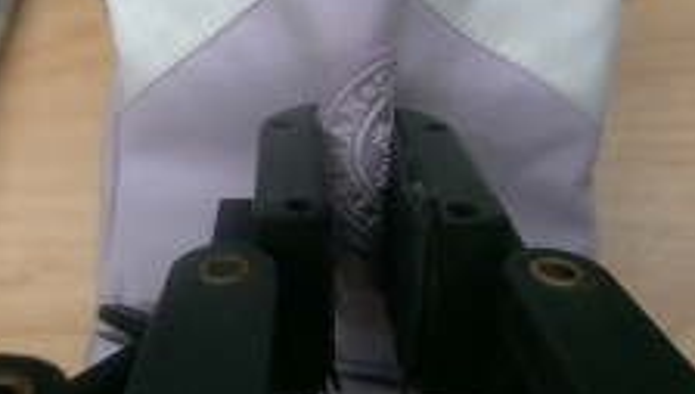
[request] Need to know the nearer one: point (677,128) or point (181,32).
[reply] point (181,32)
[request] which is deeper point (76,283) or point (466,119)
[reply] point (76,283)
[request] Point (85,240) or point (311,91), which one's closer?
[reply] point (311,91)
[request] How far back from the lens is point (203,44), in centimeters?
[reply] 10.8
